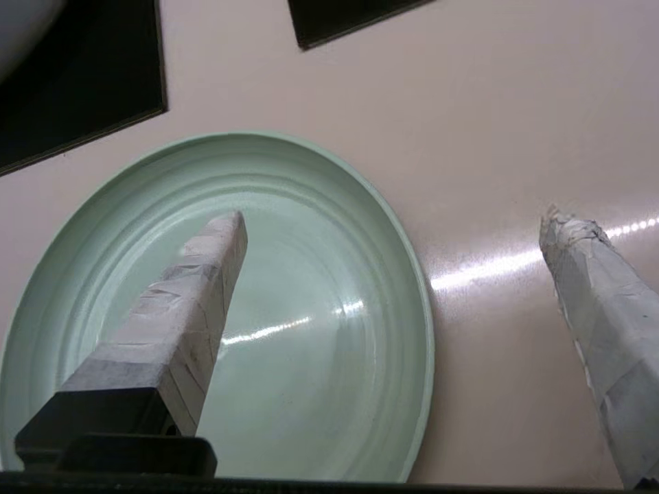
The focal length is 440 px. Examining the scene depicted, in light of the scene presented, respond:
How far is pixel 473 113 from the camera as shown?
21.3 cm

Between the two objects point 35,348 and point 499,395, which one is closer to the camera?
point 499,395

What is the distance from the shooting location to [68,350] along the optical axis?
0.23m

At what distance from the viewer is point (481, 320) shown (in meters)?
0.18

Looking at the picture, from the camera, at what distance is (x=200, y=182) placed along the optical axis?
0.25 metres

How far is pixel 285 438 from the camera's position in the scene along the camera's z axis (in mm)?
195

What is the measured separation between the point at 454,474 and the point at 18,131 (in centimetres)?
34.5

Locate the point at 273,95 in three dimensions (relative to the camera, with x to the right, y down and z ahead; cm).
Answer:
(-3.2, -8.7, 25.9)

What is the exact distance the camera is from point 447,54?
230 millimetres

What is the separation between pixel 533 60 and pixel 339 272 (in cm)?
14.1

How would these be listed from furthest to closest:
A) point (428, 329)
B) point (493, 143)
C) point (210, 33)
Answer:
point (210, 33), point (493, 143), point (428, 329)

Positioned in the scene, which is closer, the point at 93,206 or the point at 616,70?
the point at 616,70

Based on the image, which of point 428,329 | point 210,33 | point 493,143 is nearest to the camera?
point 428,329

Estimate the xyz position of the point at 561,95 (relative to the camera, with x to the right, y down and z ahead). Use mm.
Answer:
(109, -71, 201)

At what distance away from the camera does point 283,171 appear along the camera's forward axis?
23.3 cm

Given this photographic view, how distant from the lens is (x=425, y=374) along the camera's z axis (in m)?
0.17

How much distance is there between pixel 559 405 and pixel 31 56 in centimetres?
40.9

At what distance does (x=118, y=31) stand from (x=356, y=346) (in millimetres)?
278

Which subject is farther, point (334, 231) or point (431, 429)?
point (334, 231)

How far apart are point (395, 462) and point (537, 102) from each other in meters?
0.17

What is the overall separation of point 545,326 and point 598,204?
58 millimetres

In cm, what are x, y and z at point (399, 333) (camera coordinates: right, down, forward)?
(3.1, 3.7, 19.2)

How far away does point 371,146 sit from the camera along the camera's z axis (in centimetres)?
22.7
